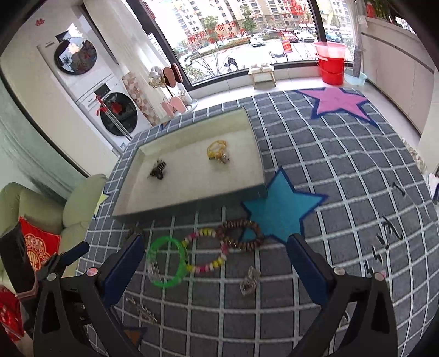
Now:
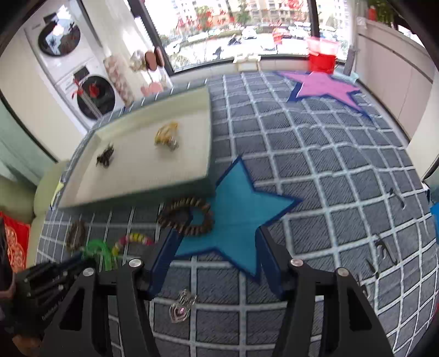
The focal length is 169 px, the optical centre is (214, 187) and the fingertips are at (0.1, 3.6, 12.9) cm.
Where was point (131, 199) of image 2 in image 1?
[193, 205]
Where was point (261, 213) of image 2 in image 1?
[301, 208]
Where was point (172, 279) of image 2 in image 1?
[239, 262]
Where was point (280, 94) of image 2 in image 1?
[304, 112]
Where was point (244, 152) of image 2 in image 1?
[283, 164]
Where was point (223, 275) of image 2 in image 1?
[279, 253]
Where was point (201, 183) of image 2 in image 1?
[256, 189]
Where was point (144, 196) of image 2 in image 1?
[204, 202]
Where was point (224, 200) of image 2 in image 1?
[273, 200]
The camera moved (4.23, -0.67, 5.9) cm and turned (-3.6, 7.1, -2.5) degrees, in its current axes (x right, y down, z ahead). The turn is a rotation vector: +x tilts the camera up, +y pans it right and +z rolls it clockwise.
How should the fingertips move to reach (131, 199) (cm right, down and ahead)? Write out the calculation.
In image 1: (193, 205)
Lens distortion: too large to triangulate
Estimated depth ≈ 17.2 cm
Right of the camera ≈ -9.3 cm
Down from the camera ≈ 1.3 cm
Offset = (right, down, depth) - fingertips = (-9.3, 1.3, 17.2) - (0.1, 3.6, 12.9) = (-9.4, -2.3, 4.3) cm
If I closed now, would that point be between the fingertips? no
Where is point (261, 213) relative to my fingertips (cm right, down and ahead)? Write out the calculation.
In image 1: (301, 208)
Lens distortion: too large to triangulate
Estimated depth ≈ 15.2 cm
Right of the camera = (x - centre x) × depth / focal length = (261 - 214) × 15.2 / 169 = 4.2 cm
Down from the camera = (y - centre y) × depth / focal length = (213 - 187) × 15.2 / 169 = 2.3 cm
Offset = (right, down, depth) - fingertips = (4.2, 2.3, 15.2) - (0.1, 3.6, 12.9) = (4.1, -1.3, 2.3) cm
If I closed now, would that point be between the fingertips? no
